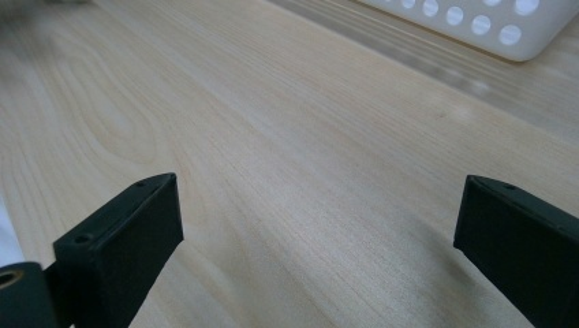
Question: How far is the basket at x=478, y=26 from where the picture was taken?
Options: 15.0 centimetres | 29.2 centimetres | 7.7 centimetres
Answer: 15.0 centimetres

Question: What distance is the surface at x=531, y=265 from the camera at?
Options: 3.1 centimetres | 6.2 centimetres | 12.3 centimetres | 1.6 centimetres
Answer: 6.2 centimetres

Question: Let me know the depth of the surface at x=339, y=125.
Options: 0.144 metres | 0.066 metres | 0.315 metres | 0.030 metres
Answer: 0.144 metres

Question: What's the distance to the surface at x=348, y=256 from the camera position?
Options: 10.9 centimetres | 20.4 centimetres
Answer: 10.9 centimetres

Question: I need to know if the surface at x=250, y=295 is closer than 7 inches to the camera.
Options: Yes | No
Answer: Yes

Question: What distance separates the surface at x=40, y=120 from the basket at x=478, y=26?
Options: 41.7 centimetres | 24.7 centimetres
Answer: 24.7 centimetres

